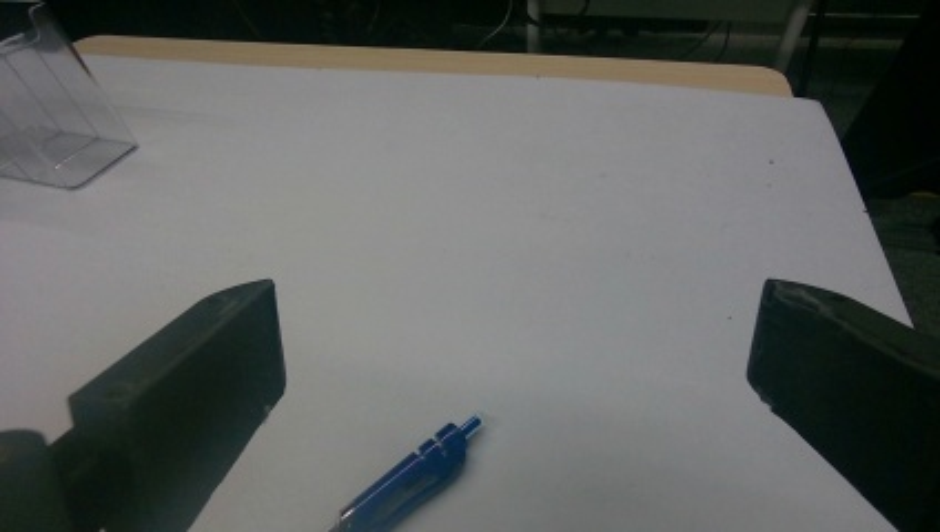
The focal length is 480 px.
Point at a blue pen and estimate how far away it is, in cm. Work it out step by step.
Position in the image: (428, 468)
Edges: (396, 464), (426, 500)
Size in the image = √((426 - 396)² + (500 - 464)²) = 47 px
Real size ≈ 1.7 cm
Depth = focal length × real size / size in the image = 480 × 1.7 / 47 = 17.4 cm
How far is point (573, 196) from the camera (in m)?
0.281
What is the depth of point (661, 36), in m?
1.831
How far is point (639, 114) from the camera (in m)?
0.337
